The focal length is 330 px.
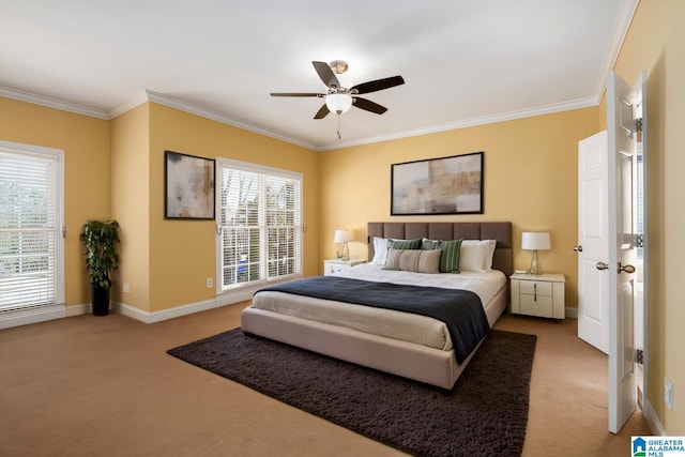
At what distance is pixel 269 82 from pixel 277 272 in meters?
3.21

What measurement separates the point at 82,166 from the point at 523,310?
599 centimetres

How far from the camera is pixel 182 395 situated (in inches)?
92.7

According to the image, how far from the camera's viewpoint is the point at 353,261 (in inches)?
221

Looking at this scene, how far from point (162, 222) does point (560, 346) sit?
4.65m

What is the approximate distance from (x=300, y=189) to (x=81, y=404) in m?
4.51

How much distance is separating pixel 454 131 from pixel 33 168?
18.3 ft

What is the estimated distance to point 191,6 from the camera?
7.79 feet

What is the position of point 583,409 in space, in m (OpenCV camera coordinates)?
(1.56, 1.17, 2.14)

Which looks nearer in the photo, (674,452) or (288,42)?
(674,452)

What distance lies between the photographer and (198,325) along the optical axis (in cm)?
392

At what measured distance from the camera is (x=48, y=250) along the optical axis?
4.15 metres

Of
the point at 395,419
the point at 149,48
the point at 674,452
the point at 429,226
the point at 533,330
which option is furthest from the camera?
the point at 429,226

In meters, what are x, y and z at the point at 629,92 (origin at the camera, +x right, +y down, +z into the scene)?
(1.85, -0.88, 2.13)

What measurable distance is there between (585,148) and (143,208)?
5010 mm

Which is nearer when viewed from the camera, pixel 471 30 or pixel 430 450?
pixel 430 450

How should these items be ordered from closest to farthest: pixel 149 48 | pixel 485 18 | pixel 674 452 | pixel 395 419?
pixel 674 452, pixel 395 419, pixel 485 18, pixel 149 48

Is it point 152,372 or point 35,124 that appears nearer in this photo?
point 152,372

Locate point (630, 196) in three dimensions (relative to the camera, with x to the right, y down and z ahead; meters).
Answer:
(1.84, -0.21, 2.12)

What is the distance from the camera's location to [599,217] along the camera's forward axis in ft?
10.3

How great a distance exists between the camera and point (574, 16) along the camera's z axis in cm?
248

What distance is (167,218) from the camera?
13.8 feet

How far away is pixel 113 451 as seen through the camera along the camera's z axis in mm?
1778
